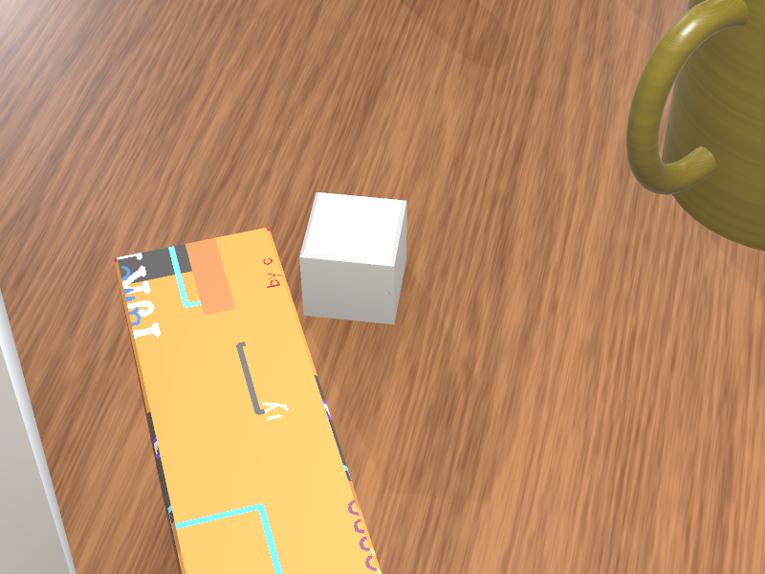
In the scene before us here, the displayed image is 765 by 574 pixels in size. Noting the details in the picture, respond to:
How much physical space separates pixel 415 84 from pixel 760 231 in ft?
0.47

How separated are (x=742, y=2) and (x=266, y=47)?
0.666ft

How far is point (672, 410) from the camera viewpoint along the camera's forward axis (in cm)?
44.1

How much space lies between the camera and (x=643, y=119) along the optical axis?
17.19 inches

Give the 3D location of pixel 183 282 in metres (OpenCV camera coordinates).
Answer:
(-0.048, -0.001, 0.350)

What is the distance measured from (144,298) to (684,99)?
21.5 cm

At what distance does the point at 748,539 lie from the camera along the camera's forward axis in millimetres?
410

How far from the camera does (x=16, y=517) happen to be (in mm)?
302

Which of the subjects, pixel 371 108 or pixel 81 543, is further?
pixel 371 108

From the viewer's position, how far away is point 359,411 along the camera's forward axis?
44.2 centimetres

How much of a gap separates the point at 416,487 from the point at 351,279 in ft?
0.23

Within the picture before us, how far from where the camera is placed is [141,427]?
43.9 centimetres

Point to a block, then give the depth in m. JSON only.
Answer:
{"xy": [354, 257], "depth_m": 0.446}

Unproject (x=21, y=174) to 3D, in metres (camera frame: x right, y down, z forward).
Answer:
(-0.128, -0.040, 0.516)

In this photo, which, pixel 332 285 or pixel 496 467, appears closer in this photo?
pixel 496 467

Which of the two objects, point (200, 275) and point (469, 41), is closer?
point (200, 275)

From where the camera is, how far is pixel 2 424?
0.921ft

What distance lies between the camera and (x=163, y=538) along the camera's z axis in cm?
41.2
